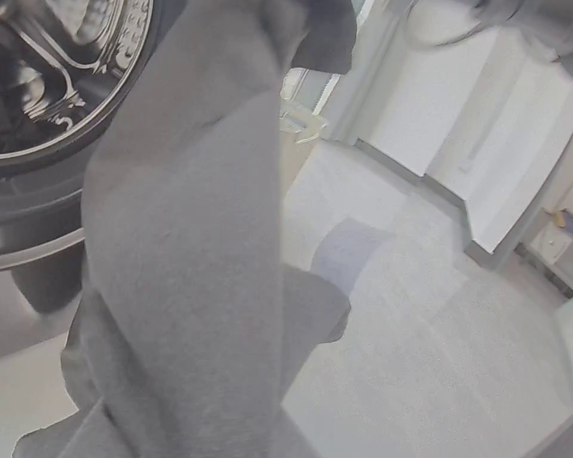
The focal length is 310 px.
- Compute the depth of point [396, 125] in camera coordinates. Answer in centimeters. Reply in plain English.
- Roughly 231 centimeters.
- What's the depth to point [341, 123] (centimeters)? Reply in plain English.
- About 218 centimeters from the camera.
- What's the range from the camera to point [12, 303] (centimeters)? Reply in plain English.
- That's 28 centimeters.
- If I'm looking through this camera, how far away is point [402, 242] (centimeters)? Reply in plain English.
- I'd estimate 144 centimeters.
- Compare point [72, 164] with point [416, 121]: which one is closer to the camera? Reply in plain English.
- Looks like point [72, 164].
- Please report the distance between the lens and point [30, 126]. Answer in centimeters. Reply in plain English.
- That's 27 centimeters.
